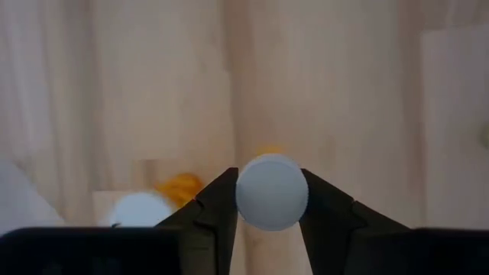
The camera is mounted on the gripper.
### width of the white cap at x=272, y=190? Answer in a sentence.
The white cap at x=272, y=190 is roughly 2.5 cm across.

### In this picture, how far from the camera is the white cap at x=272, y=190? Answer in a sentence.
The white cap at x=272, y=190 appears at a camera distance of 8.6 cm.

